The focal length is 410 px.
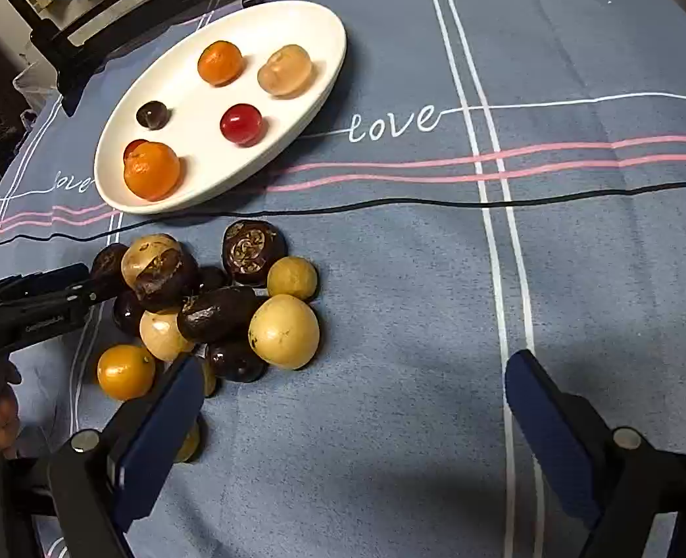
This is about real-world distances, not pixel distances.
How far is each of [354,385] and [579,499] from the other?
5.57 inches

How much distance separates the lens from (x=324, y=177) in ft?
0.848

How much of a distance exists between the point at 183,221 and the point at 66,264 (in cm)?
15.5

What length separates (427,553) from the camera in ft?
0.504

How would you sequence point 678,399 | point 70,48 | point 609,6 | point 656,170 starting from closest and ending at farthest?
point 678,399 → point 656,170 → point 609,6 → point 70,48

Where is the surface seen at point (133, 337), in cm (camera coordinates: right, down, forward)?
(-15.4, 4.6, 26.8)

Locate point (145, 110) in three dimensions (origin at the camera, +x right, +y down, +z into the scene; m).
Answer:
(-0.193, -0.159, 0.333)

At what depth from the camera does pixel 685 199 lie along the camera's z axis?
0.162m

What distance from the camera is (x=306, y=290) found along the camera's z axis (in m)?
0.221

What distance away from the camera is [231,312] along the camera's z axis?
0.683 feet

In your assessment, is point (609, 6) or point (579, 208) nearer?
point (579, 208)

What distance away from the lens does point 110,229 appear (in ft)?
1.055

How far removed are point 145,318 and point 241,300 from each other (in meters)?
0.075

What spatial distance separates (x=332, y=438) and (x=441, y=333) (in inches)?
2.99

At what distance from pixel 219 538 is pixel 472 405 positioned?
0.156 metres

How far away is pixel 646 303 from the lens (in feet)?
0.515

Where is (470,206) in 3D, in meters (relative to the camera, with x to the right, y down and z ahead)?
(0.071, -0.039, 0.214)

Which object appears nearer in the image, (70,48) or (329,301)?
(329,301)

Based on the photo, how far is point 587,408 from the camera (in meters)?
0.079

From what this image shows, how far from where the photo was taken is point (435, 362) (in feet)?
0.625

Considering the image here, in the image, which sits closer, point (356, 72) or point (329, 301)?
point (329, 301)

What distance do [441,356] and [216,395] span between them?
5.14 inches

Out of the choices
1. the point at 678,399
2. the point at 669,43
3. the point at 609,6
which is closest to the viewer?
the point at 678,399
